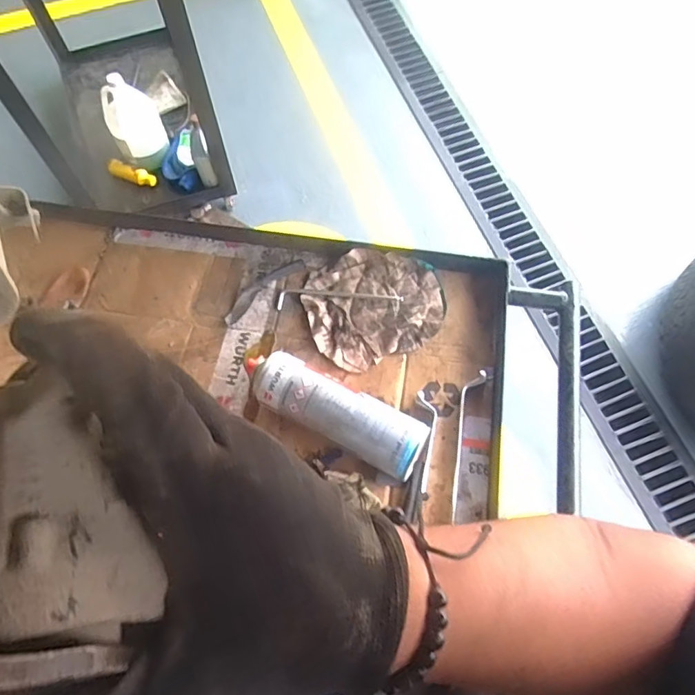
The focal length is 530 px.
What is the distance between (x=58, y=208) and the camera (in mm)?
759

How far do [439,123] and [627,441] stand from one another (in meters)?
1.253

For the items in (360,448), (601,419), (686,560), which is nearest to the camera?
(686,560)

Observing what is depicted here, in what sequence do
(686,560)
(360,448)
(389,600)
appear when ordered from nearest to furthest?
(389,600) → (686,560) → (360,448)

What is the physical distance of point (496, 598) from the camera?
0.694 feet

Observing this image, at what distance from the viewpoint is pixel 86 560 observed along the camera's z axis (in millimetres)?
142

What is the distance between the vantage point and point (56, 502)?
148 mm

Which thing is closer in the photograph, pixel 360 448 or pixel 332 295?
pixel 360 448

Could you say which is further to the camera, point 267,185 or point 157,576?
point 267,185

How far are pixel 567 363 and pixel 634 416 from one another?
93.9 cm

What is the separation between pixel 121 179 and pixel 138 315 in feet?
3.951

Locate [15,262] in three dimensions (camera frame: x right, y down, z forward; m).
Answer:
(-0.462, -0.118, 0.735)

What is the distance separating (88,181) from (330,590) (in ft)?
5.823

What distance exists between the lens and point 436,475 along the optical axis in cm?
59.1

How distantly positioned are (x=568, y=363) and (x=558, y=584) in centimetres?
43.6

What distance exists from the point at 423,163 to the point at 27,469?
5.728ft

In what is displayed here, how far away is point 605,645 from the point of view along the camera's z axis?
236 mm

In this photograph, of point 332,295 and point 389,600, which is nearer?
point 389,600

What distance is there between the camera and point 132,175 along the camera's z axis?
165.1 cm

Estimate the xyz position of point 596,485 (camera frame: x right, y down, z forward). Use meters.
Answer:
(0.643, 0.355, 1.363)

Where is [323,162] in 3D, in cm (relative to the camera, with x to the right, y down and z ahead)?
(-8.6, -64.7, 184.7)

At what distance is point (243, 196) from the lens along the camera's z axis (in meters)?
1.736

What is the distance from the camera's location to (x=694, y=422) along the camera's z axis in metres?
1.338
